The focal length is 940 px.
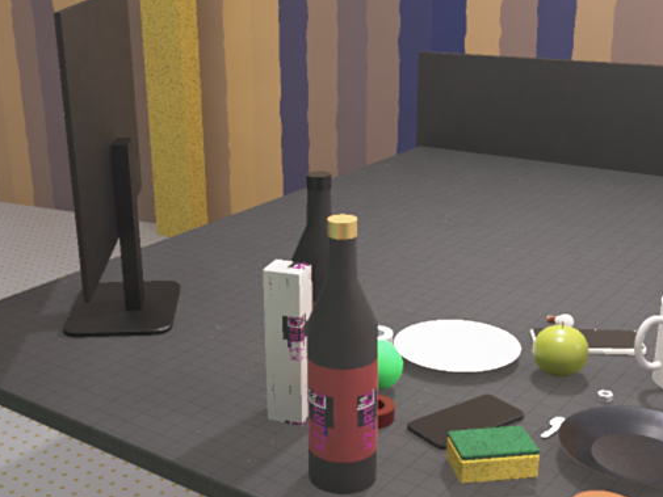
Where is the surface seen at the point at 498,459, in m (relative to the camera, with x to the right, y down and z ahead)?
(0.182, 0.231, 1.038)

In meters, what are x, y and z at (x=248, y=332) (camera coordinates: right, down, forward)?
(-0.127, 0.129, 1.440)

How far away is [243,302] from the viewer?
1.559m

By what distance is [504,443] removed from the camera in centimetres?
105.6

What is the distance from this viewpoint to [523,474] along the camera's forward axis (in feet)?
3.442

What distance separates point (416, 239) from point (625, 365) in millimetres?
621

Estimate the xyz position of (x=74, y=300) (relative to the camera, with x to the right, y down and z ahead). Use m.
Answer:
(-0.434, 0.088, 1.567)

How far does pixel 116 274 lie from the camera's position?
5.544ft

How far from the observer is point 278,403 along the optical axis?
116.4cm

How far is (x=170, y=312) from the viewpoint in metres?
1.490

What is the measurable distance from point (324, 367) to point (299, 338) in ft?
0.500

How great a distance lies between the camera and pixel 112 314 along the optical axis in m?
1.485

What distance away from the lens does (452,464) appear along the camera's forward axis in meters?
1.069

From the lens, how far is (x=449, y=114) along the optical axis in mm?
2602

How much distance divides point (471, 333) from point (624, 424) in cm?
30.8
